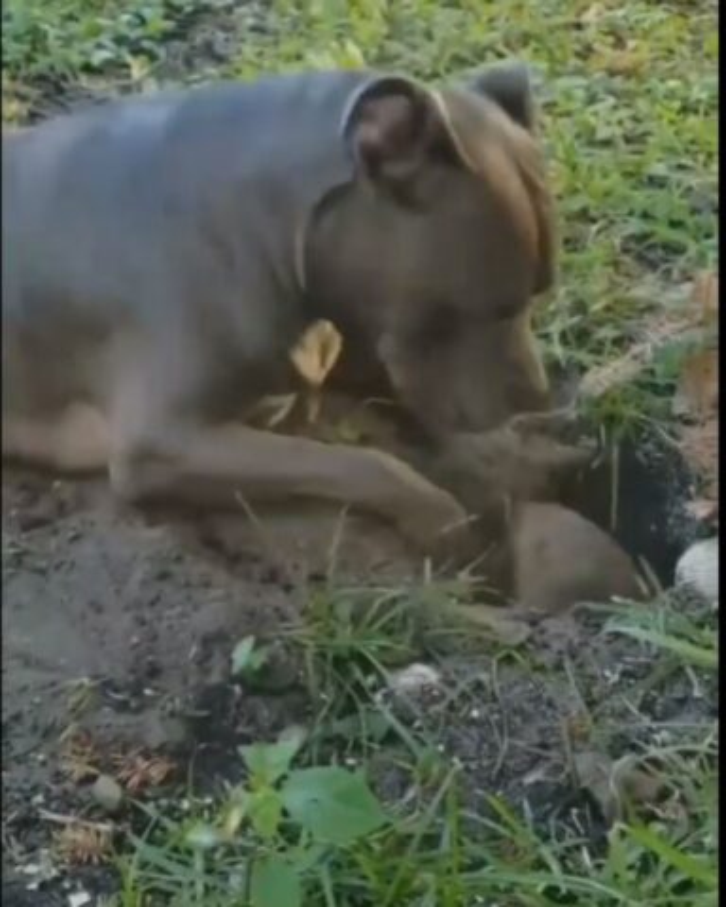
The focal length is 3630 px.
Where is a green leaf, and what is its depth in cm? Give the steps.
Position in the image: (331, 804)
Edge pixels: (284, 787), (384, 822)
Apparent size = √((384 - 284)² + (822 - 787)²) = 106 px
Real size ≈ 6.2 cm
Distance = focal length · real size / apparent size = 3630 · 6.2 / 106 = 212.3 cm
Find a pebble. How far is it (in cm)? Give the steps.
Position in the image: (700, 569)
Edge pixels: (700, 543), (706, 599)
Apparent size = √((706 - 700)² + (599 - 543)²) = 56 px
Real size ≈ 3.5 cm
Distance = focal length · real size / apparent size = 3630 · 3.5 / 56 = 226.9 cm
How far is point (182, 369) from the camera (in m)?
1.566
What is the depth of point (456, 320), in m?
1.623
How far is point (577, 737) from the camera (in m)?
2.326
